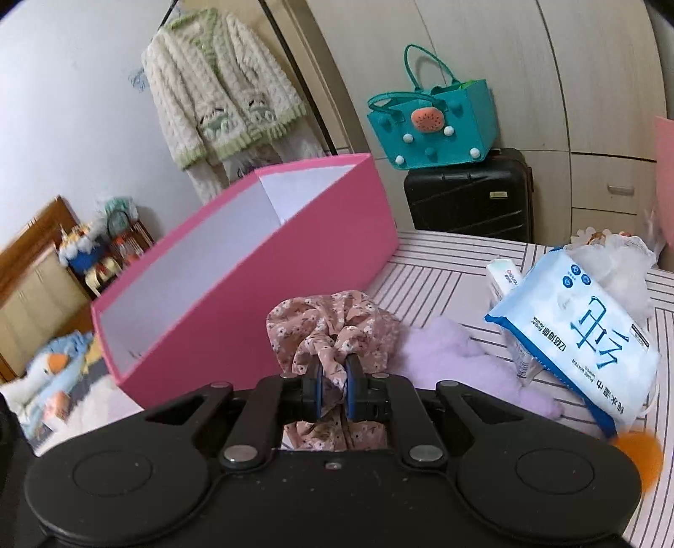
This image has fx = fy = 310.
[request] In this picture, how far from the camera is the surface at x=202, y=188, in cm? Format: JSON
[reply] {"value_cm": 106}
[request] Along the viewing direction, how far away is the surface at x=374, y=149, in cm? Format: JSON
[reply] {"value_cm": 103}
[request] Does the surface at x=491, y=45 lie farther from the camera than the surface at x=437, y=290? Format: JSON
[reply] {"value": true}
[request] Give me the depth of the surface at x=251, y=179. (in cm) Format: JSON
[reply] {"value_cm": 40}
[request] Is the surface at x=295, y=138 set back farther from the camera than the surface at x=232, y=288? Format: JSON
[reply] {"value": true}
